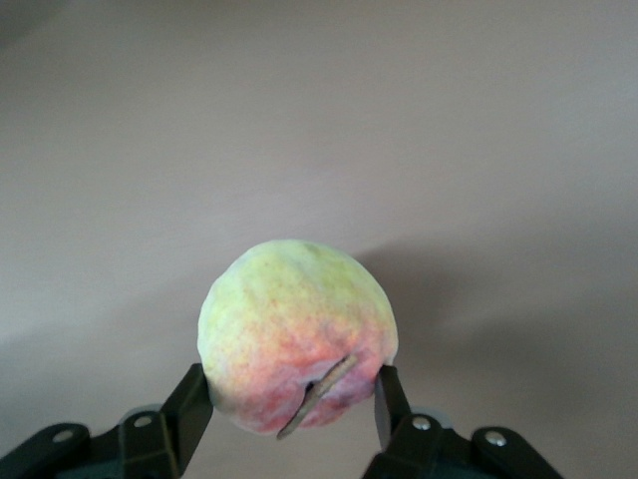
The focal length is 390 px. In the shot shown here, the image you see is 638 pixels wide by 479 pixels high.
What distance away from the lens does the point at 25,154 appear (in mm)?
322

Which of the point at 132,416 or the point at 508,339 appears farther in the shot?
the point at 508,339

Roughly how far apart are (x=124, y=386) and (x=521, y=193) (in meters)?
0.327

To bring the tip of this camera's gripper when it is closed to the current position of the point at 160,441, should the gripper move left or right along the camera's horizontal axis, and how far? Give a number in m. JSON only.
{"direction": "left", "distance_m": 0.033}

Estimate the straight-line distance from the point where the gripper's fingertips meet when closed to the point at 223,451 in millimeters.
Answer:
168

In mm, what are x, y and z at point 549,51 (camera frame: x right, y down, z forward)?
(151, -125, 253)

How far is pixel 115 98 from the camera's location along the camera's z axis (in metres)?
0.309

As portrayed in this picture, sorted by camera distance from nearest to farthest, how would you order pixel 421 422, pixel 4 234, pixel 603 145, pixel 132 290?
pixel 421 422, pixel 603 145, pixel 132 290, pixel 4 234

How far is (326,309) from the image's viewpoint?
138mm

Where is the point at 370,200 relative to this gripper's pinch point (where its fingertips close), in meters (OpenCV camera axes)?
(0.045, -0.088, 0.107)

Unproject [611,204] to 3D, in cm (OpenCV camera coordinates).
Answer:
(18.5, -2.4, 24.4)

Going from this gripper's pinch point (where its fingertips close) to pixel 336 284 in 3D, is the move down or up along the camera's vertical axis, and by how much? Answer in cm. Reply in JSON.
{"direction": "up", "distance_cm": 4.3}

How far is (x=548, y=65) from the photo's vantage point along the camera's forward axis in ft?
0.828

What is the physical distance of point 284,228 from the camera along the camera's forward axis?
0.282 m

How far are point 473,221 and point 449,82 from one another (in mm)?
97

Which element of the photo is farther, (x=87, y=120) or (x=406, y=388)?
(x=87, y=120)

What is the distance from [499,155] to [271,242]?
17.9 centimetres

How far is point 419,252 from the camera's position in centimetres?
26.4

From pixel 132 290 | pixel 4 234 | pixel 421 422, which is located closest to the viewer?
pixel 421 422

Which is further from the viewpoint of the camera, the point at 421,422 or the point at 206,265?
the point at 206,265

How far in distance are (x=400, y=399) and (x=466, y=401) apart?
158mm

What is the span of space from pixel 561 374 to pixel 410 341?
0.097 metres

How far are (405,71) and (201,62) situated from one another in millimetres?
155

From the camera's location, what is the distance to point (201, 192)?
0.294 metres

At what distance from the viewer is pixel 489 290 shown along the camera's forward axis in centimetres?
25.6

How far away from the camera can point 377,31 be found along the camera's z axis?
27.3 centimetres

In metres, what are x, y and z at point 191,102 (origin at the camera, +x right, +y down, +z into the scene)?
(-0.100, -0.107, 0.297)
